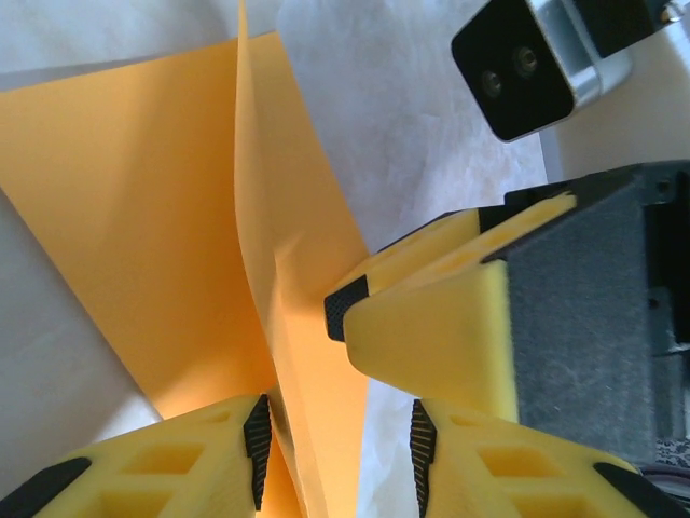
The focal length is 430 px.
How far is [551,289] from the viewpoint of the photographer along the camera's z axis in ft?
0.275

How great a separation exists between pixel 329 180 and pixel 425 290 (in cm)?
8.5

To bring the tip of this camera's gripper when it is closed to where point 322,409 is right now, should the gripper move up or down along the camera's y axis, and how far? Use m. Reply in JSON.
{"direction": "down", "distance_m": 0.019}

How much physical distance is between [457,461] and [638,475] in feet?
0.084

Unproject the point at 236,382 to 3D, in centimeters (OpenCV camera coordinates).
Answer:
(-3.0, 3.5, 12.5)

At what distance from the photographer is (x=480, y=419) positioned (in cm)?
7.8

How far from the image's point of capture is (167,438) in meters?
0.071

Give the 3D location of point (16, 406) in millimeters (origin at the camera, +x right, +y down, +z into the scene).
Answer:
(-64, 29, 84)

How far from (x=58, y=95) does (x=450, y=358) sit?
0.334 feet

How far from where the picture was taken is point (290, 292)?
14.4 cm

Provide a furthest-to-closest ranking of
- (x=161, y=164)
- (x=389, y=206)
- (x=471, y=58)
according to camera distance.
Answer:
(x=389, y=206)
(x=471, y=58)
(x=161, y=164)

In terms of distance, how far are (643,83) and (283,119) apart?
0.107 metres

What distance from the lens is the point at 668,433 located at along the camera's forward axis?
0.097 m

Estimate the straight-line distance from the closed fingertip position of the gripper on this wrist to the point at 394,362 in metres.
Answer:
0.017

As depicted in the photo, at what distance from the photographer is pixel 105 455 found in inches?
2.56

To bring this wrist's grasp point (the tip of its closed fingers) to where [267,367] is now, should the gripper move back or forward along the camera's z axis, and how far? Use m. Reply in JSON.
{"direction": "forward", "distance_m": 0.041}

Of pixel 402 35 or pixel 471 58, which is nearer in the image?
pixel 471 58

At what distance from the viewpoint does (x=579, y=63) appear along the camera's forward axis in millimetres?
116

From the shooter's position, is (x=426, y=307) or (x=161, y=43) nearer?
(x=426, y=307)

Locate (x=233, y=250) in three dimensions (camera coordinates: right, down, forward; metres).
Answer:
(-0.031, -0.004, 0.126)

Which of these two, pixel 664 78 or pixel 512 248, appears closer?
pixel 512 248

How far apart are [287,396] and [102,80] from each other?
100 mm

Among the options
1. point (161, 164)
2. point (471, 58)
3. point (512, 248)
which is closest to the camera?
point (512, 248)

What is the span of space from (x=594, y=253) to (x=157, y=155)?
105 mm

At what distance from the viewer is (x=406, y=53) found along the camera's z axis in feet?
0.703

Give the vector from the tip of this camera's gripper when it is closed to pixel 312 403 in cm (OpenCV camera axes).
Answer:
(-1.0, 1.5, 5.6)

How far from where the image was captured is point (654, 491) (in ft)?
0.188
